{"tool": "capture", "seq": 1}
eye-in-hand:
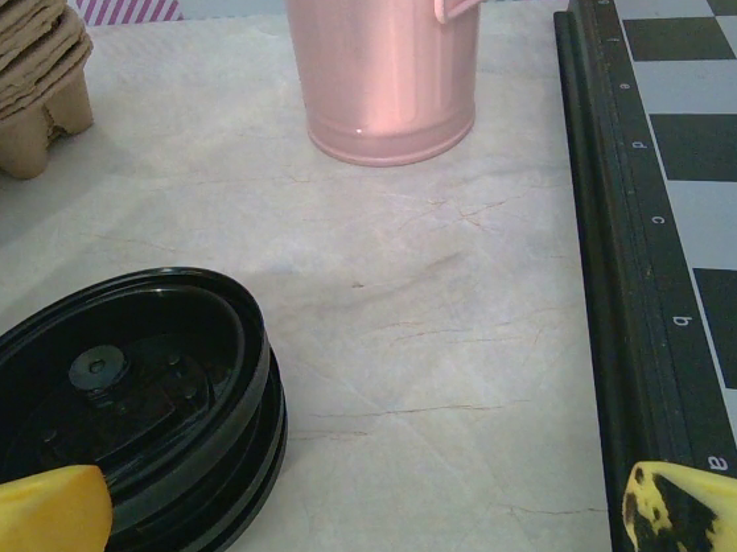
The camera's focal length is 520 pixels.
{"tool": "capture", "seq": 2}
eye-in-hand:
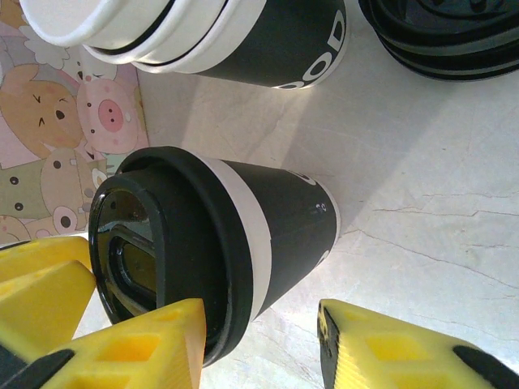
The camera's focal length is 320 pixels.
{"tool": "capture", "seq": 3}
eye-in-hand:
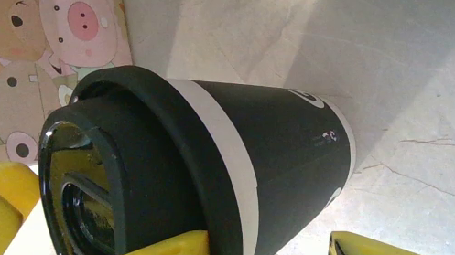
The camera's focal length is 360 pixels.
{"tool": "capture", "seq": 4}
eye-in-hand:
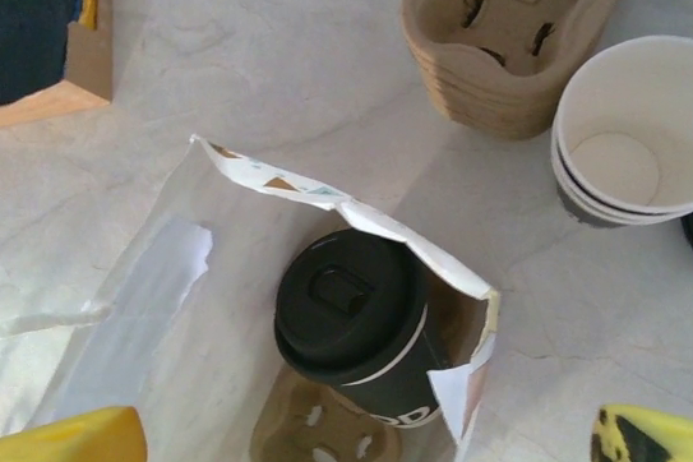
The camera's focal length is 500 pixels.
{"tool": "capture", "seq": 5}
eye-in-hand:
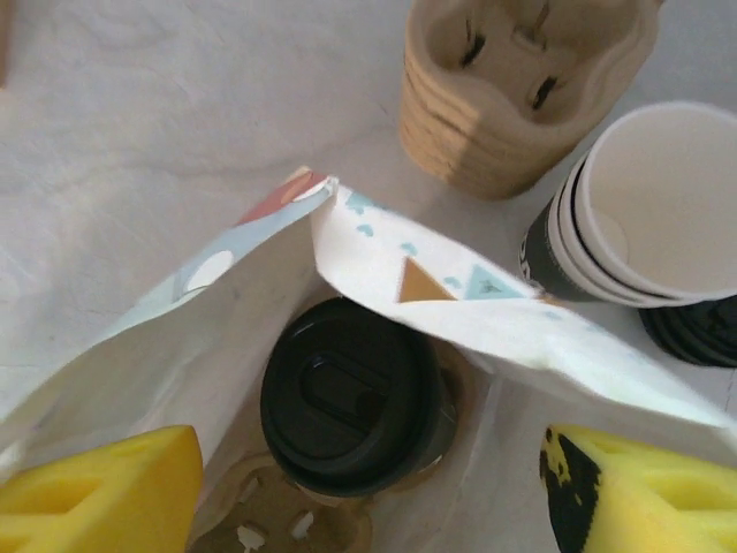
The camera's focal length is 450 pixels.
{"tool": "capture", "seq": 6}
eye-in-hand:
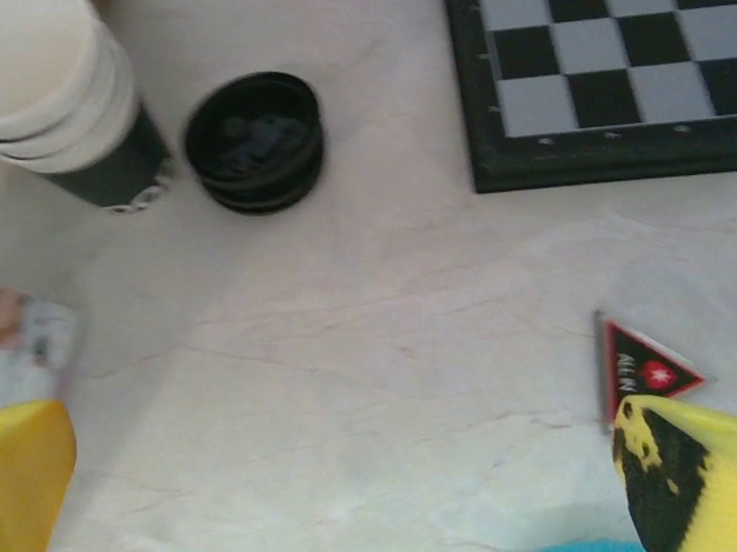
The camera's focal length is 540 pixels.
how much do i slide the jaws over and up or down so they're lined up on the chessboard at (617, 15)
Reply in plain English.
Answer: Aiming the tool tip at the chessboard at (617, 15) without moving forward requires 18.2 centimetres right and 3.9 centimetres up.
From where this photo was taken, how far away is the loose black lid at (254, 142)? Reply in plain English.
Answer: The loose black lid at (254, 142) lies at roughly 35.3 centimetres from the camera.
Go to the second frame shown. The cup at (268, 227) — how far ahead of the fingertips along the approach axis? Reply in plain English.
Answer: Along the gripper's pointing direction, the cup at (268, 227) lies ahead of the fingertips by 3.9 centimetres.
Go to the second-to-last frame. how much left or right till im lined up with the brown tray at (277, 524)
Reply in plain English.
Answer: The arm's lateral step to align the jaws with the brown tray at (277, 524) is 5.7 centimetres left.
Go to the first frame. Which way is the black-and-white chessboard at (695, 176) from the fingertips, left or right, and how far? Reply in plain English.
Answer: The TCP must translate sideways to align with the black-and-white chessboard at (695, 176), by 11.2 centimetres right.
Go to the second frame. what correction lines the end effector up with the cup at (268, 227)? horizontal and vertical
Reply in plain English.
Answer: The gripper is lined up with the cup at (268, 227) once it moves 0.3 centimetres right and 0.6 centimetres up.
